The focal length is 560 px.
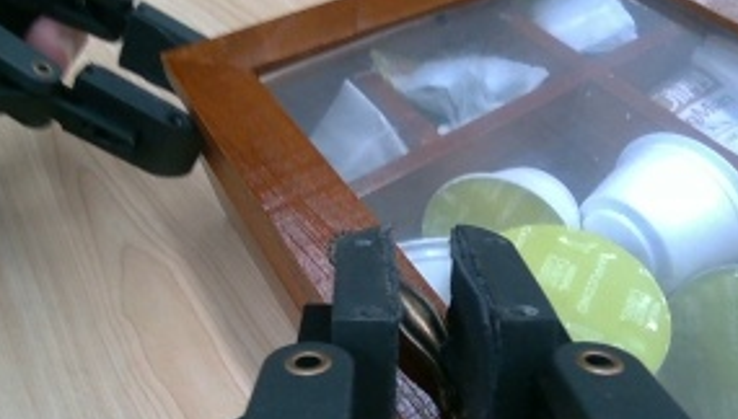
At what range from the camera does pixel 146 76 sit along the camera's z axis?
20.9cm

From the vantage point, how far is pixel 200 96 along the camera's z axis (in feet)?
0.58

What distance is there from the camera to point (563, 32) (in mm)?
214

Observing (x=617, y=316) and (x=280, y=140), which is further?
(x=280, y=140)

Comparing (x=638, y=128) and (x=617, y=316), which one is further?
(x=638, y=128)

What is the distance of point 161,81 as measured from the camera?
208mm

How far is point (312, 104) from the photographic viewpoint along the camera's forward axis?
187 millimetres

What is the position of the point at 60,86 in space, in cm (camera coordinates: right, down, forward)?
(-9.1, -3.6, 16.8)

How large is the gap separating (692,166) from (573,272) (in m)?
0.06

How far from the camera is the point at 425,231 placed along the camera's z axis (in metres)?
0.16

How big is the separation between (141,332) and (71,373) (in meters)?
0.03

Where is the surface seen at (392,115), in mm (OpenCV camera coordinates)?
(8, -31, 189)

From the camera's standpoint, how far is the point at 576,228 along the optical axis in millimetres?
151

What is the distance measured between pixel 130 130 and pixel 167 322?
2.95 inches

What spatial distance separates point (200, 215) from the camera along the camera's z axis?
24.1 cm

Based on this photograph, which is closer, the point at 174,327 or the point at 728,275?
the point at 728,275

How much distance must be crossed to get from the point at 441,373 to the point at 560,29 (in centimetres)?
16.7
